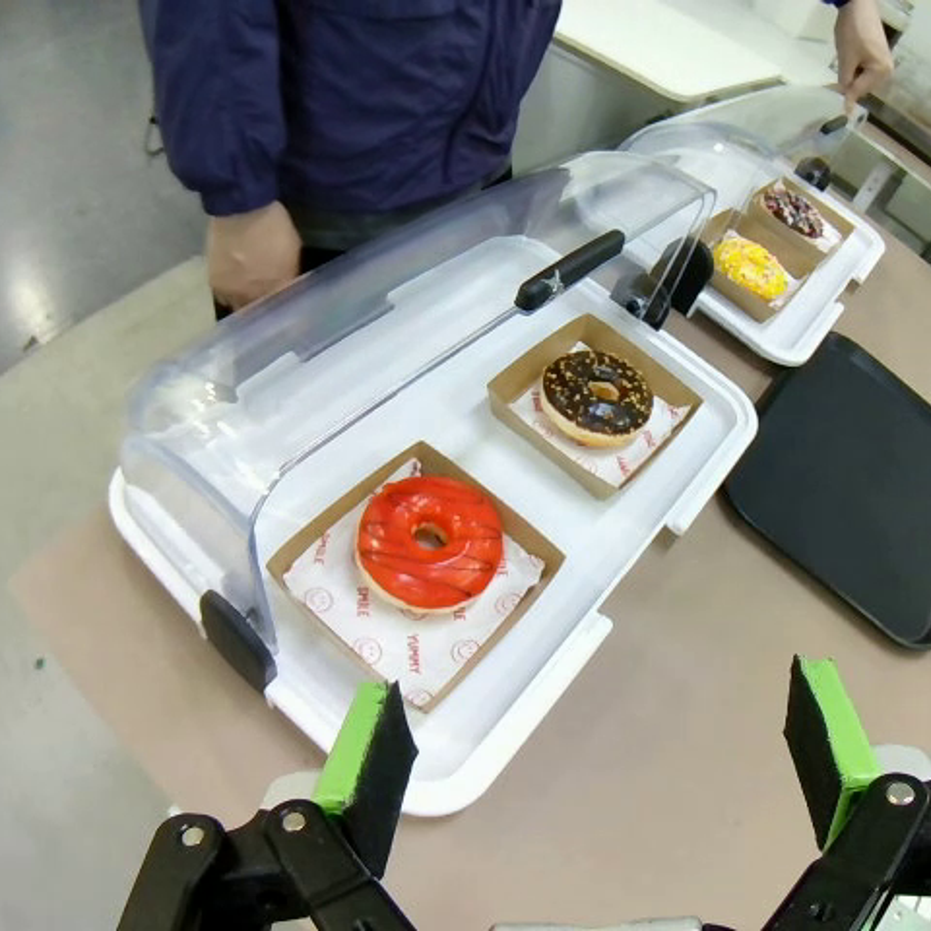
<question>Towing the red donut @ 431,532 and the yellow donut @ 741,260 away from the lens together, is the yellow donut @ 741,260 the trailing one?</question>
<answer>no</answer>
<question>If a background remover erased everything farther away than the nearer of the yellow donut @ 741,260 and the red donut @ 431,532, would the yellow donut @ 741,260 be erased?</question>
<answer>yes</answer>
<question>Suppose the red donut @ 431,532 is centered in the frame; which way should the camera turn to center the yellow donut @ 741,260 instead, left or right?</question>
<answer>right</answer>
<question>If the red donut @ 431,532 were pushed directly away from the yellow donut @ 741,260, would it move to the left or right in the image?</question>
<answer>left</answer>
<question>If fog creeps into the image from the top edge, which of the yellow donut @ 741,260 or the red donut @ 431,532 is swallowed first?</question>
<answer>the yellow donut</answer>
